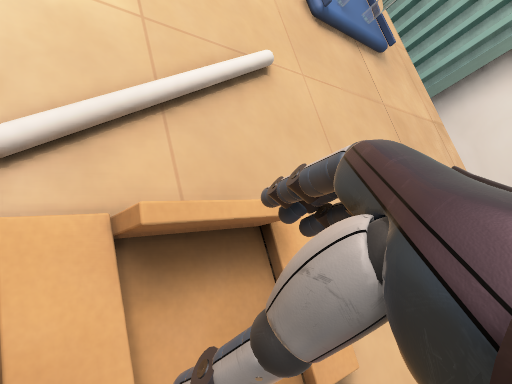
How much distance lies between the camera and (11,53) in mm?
242

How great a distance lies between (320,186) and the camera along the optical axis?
13.5 cm

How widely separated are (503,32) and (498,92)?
0.767 ft

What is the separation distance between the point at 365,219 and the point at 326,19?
2.147 ft

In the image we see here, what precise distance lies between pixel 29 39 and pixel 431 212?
303 mm

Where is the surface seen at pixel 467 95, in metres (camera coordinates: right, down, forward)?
(0.886, -0.404, 1.420)

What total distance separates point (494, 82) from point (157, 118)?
4.990ft

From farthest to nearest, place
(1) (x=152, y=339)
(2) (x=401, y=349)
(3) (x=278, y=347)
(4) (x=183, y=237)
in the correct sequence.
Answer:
(4) (x=183, y=237) → (1) (x=152, y=339) → (3) (x=278, y=347) → (2) (x=401, y=349)

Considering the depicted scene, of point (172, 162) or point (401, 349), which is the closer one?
point (401, 349)

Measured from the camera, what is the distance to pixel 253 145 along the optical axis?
0.369 m

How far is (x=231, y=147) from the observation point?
1.134 ft

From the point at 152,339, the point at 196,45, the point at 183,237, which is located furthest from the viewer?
the point at 196,45

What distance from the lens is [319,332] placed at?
3.07 inches

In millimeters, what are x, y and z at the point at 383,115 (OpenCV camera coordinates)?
(244, -147, 650)

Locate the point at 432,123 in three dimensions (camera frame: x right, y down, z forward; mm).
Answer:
(435, -169, 836)

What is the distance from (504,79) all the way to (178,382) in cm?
164.8

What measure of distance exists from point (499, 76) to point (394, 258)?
164.6 cm

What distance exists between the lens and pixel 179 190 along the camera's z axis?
0.933ft

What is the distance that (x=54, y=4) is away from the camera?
28.2 centimetres

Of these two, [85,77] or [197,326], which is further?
[85,77]

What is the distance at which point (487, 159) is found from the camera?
4.483 feet

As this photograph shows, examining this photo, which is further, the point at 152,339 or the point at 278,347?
the point at 152,339

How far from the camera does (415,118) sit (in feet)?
2.516
